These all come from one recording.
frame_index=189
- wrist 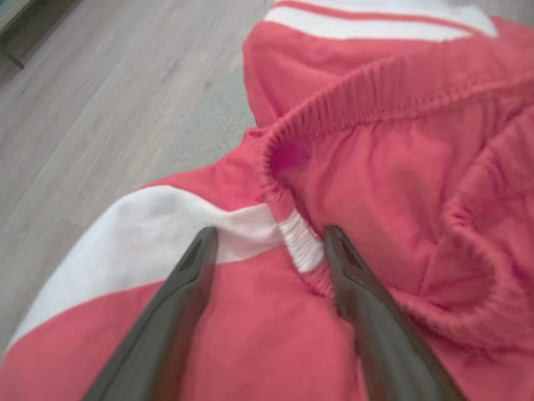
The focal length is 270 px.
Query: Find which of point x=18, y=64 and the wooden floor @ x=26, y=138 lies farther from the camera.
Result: point x=18, y=64
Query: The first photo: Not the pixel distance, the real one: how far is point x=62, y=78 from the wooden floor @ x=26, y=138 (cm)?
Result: 28.8
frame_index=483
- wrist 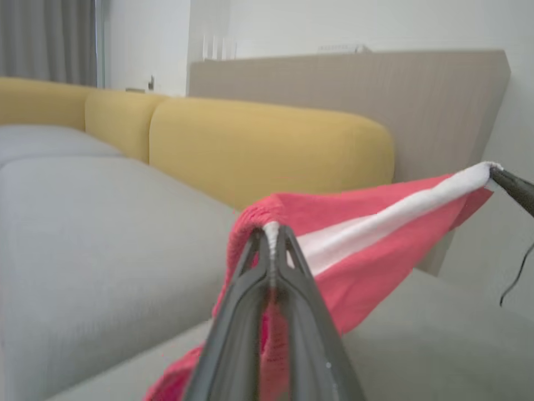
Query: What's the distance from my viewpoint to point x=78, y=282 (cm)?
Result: 42.3
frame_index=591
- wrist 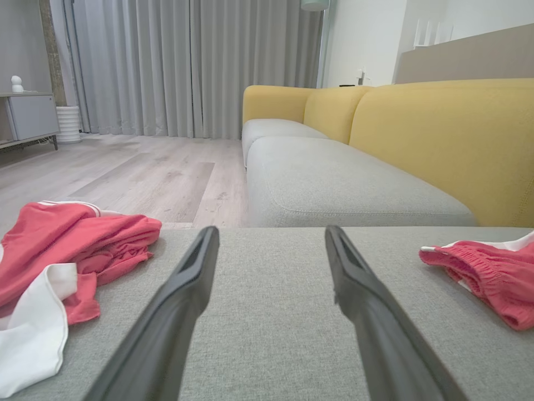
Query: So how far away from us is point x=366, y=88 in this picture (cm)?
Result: 162.8
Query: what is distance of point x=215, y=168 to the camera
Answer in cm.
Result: 222.7
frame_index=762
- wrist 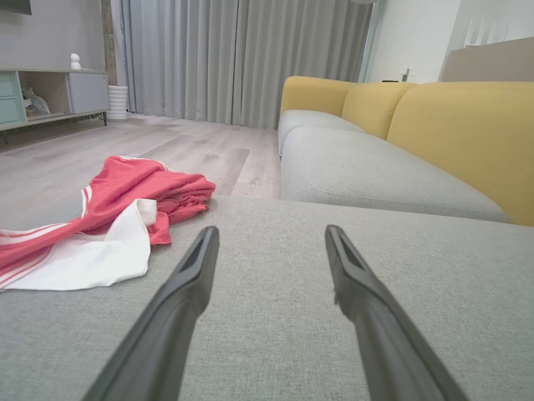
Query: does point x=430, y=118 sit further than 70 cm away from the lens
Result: Yes
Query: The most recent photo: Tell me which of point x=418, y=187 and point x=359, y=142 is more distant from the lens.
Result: point x=359, y=142
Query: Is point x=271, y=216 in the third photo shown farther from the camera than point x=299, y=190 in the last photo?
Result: No
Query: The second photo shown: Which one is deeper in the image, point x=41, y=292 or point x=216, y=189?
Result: point x=216, y=189
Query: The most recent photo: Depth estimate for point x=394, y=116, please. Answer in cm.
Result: 159.0
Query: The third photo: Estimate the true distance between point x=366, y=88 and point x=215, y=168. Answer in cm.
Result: 123.8
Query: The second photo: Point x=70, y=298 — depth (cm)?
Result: 39.4
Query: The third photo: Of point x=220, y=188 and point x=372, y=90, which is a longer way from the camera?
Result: point x=220, y=188
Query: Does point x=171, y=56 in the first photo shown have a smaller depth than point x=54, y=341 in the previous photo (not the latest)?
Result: No
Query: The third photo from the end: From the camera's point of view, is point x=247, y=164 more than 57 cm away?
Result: Yes
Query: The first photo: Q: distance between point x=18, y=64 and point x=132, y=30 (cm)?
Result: 53.7
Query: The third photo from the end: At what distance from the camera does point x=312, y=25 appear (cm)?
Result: 135.8
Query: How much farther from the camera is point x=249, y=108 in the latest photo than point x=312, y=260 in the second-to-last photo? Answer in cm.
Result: 331.4
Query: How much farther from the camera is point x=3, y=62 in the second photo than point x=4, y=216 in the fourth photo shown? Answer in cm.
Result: 133.8
